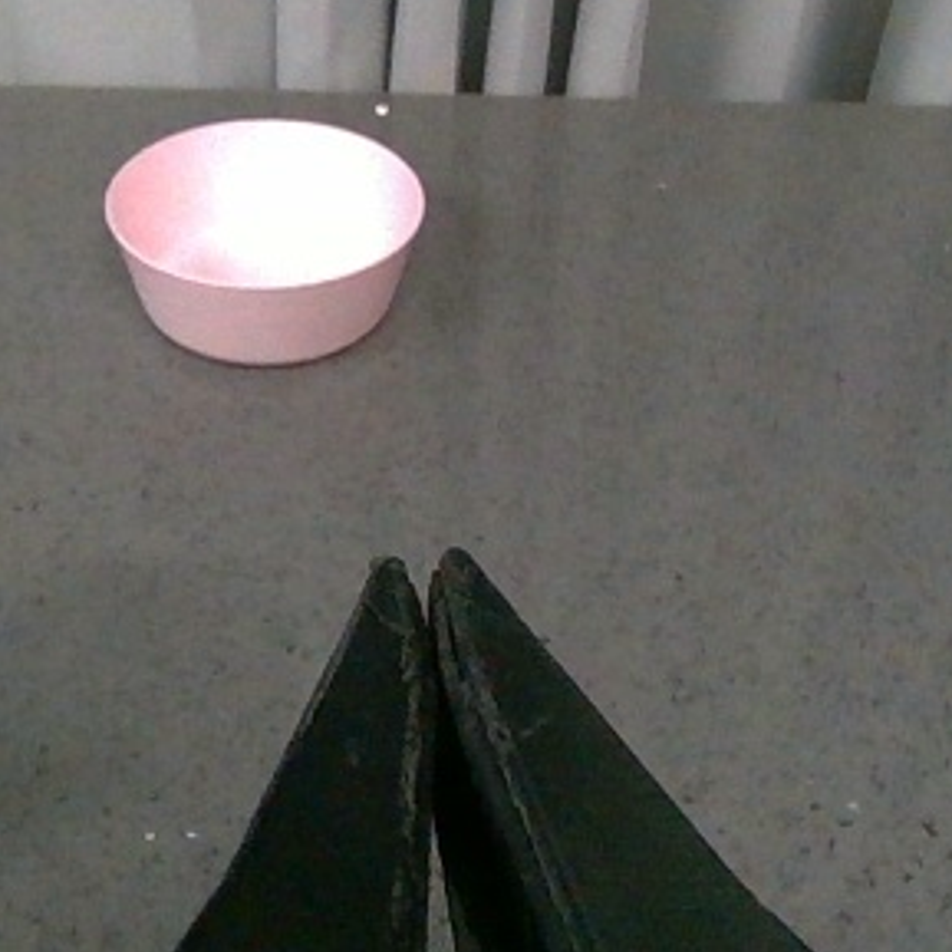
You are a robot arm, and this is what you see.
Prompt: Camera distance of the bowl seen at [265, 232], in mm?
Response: about 552 millimetres

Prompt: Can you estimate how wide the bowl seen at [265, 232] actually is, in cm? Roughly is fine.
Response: about 11 centimetres

